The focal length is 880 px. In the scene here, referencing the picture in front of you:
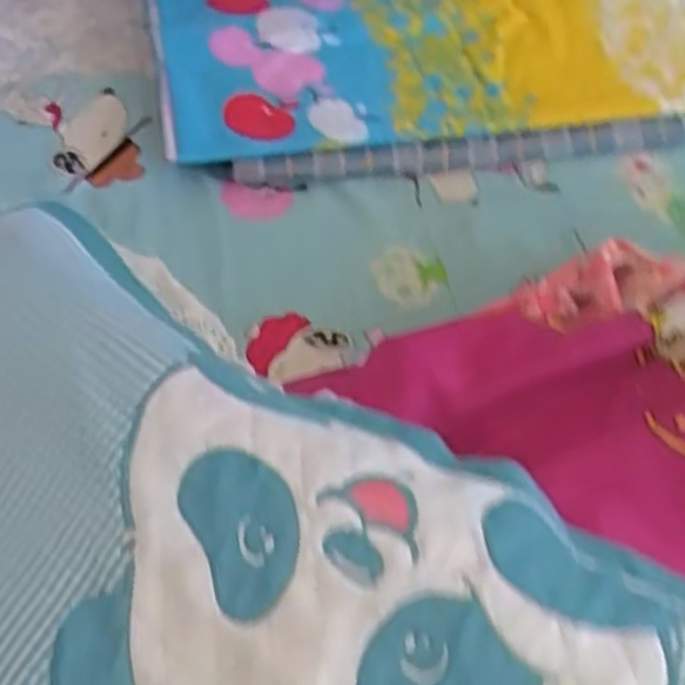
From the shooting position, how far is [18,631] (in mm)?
432

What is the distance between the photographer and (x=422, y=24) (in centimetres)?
79.5

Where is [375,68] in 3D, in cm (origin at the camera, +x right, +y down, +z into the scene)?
(3.0, -24.9, 78.4)

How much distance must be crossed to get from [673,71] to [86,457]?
62.5 centimetres

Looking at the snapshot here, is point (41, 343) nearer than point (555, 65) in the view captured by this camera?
Yes

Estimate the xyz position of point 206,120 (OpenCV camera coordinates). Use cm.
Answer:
(-11.5, -18.7, 73.2)

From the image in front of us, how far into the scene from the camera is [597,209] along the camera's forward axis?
742 mm

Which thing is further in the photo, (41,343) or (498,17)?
(498,17)

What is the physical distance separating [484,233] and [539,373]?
0.225m

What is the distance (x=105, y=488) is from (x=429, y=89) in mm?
462

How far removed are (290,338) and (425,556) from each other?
0.276m

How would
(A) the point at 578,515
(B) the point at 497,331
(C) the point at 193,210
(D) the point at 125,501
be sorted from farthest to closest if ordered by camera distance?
1. (C) the point at 193,210
2. (B) the point at 497,331
3. (A) the point at 578,515
4. (D) the point at 125,501

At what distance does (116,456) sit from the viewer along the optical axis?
466 mm

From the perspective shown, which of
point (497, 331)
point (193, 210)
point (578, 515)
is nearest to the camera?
point (578, 515)

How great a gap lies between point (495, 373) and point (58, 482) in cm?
26.9

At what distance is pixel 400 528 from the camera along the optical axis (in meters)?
0.424

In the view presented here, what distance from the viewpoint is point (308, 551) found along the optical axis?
1.398 feet

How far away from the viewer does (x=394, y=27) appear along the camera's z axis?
2.592 feet

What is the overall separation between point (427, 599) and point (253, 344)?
0.296 meters

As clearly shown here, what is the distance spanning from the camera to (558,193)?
745 millimetres

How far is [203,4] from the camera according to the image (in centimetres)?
80.7

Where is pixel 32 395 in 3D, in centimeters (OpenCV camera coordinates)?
(-17.2, 2.9, 49.5)

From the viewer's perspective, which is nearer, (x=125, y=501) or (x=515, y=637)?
(x=515, y=637)
